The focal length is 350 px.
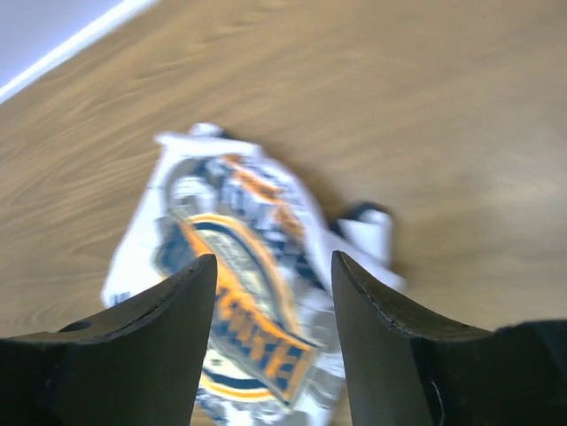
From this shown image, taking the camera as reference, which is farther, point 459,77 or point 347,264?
point 459,77

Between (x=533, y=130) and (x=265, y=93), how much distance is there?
0.193m

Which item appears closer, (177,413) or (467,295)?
(177,413)

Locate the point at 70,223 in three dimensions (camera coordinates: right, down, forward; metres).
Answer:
(-0.273, 0.010, 0.441)

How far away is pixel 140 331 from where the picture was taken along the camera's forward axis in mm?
72

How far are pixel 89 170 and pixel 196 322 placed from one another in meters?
0.377

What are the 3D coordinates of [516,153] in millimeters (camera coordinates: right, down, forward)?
(140, -38, 210)

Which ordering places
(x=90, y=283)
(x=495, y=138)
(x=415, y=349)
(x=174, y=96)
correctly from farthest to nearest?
1. (x=90, y=283)
2. (x=174, y=96)
3. (x=495, y=138)
4. (x=415, y=349)

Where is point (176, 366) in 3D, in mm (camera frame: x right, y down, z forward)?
(-29, 41, 94)

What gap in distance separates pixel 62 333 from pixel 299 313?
0.184 m

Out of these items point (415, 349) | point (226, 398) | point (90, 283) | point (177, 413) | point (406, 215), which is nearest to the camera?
point (415, 349)

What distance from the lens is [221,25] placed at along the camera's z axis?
0.311 meters

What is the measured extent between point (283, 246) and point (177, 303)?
0.504 feet

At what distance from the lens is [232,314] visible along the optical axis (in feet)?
0.870

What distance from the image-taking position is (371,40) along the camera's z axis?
24.8 centimetres

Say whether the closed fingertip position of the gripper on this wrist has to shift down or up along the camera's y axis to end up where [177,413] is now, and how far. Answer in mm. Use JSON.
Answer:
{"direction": "down", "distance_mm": 35}

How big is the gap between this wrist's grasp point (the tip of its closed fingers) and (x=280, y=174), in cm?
11.9

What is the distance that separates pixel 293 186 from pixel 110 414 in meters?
0.200

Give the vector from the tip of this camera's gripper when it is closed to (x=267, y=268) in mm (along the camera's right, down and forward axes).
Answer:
(-8, 19, 102)

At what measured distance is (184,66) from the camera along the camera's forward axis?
0.335 m

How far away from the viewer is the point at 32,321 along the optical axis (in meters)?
0.501

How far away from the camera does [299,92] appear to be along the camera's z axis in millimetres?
278

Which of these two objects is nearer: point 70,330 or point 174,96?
point 70,330

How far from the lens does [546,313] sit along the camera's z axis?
0.206 metres

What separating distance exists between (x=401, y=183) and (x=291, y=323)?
0.404 ft

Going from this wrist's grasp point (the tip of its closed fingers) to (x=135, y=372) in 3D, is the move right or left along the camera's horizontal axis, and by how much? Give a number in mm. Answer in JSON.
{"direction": "left", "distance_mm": 25}

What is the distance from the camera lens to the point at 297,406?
0.813 ft
